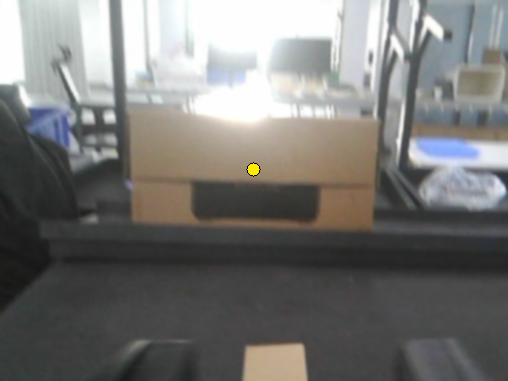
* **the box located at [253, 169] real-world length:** 0.46 metres
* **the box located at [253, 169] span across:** 0.20 metres
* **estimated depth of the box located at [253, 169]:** 0.96 metres
